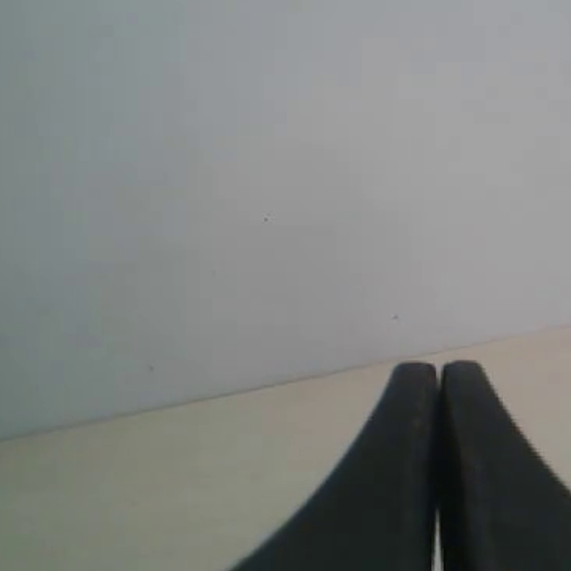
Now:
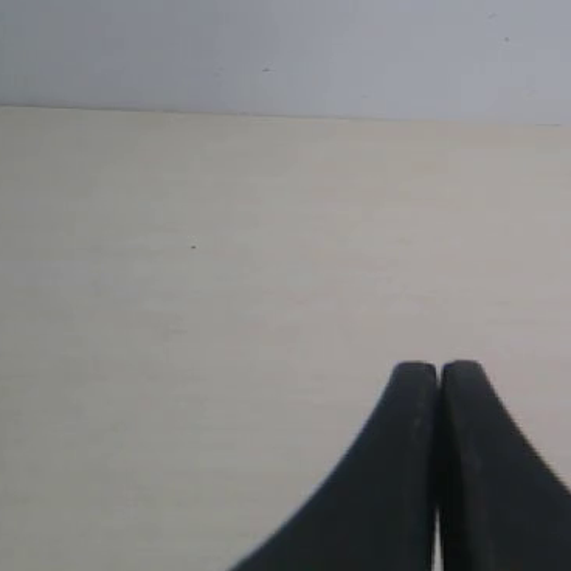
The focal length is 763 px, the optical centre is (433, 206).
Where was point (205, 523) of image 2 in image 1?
out of view
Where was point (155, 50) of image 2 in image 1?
[301, 325]
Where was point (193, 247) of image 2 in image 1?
hidden
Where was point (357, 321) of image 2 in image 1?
hidden
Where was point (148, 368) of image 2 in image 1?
out of view
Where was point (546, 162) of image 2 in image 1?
out of view
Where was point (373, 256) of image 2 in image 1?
hidden
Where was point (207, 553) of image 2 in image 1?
out of view
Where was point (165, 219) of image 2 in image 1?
hidden
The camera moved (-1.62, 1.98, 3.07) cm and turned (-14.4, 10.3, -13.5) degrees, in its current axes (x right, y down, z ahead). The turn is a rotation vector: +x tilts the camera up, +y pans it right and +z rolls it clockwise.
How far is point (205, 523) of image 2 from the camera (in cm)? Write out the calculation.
In image 1: out of view, so can't triangulate
Depth ≈ 31.7 cm
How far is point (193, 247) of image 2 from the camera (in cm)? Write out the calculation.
In image 1: hidden, so can't triangulate
Depth ≈ 48.8 cm
